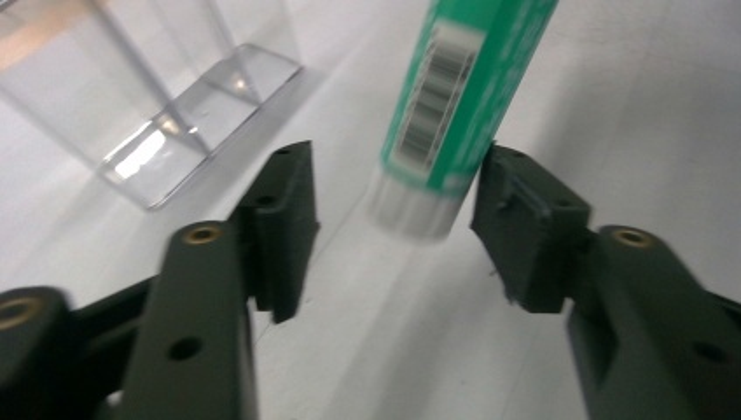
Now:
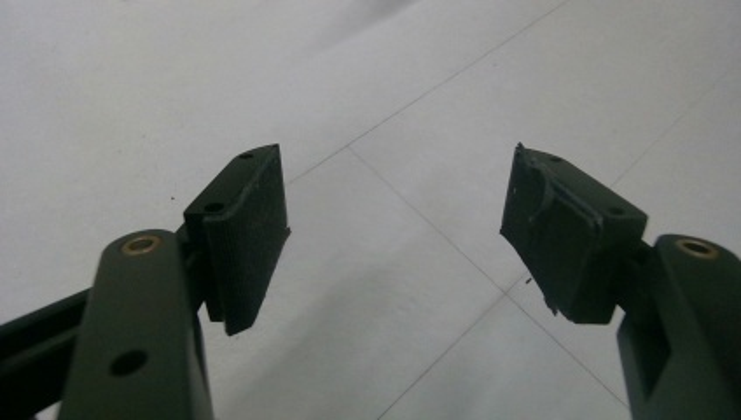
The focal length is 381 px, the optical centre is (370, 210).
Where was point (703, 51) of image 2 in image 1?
hidden
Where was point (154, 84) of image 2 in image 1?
out of view
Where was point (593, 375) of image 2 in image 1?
out of view
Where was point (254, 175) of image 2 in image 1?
on the gripper
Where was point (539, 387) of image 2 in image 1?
out of view
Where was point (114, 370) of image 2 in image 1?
on the gripper
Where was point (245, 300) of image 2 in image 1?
on the gripper
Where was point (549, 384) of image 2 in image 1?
out of view
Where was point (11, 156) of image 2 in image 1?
out of view
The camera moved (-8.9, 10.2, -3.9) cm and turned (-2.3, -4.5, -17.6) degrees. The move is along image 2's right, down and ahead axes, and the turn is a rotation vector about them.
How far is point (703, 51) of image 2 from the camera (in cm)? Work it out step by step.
Same point in image 1: hidden, so can't triangulate
Depth by eye ≈ 20.2 cm
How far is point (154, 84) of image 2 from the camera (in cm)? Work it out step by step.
Same point in image 1: out of view, so can't triangulate
Depth by eye ≈ 20.0 cm
